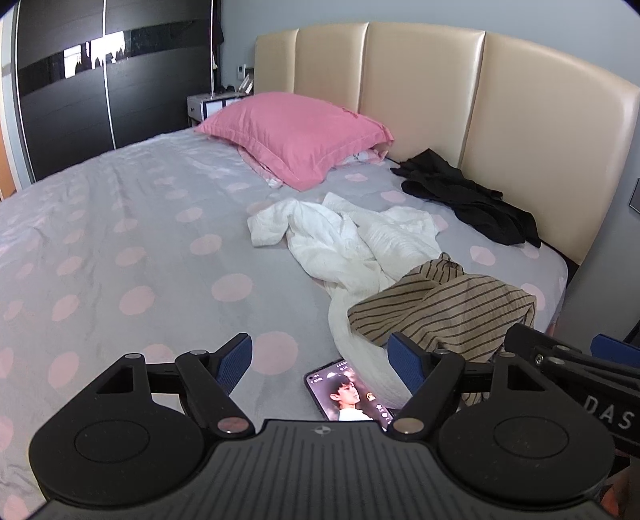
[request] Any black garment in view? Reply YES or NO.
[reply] YES
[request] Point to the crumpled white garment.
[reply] [343, 244]
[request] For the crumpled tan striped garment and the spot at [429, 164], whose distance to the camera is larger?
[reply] The spot at [429, 164] is further away.
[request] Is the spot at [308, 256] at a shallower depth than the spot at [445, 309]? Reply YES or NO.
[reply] NO
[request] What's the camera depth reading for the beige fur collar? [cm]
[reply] I can't see the beige fur collar here.
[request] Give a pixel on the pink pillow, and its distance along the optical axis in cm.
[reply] [296, 135], 87.3 centimeters
